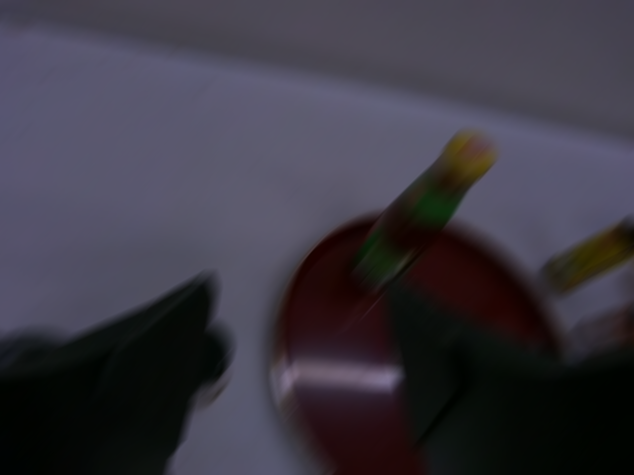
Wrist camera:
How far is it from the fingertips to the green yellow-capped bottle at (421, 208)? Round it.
around 17 centimeters
